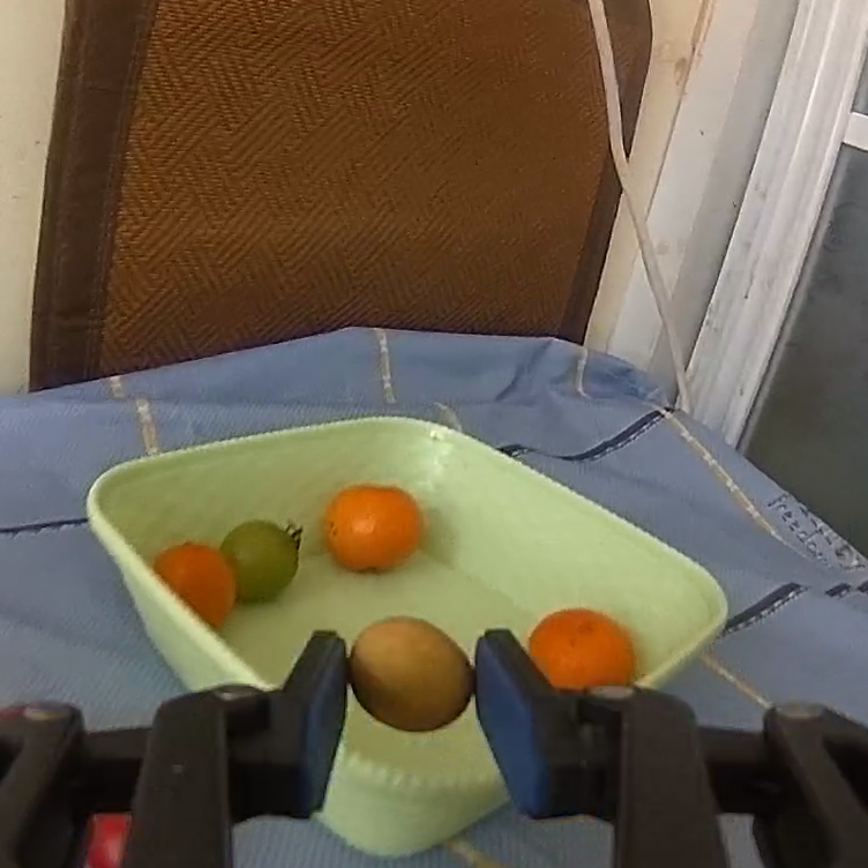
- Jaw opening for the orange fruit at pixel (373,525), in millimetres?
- about 40 millimetres
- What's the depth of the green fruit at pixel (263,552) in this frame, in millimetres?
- about 312 millimetres
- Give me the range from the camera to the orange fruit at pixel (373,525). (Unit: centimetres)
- about 34 centimetres
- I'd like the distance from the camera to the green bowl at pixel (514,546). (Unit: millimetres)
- about 358 millimetres
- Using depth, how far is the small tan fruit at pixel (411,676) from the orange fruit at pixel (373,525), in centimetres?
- about 20 centimetres
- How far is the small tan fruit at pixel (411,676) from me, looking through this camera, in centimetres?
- about 14 centimetres
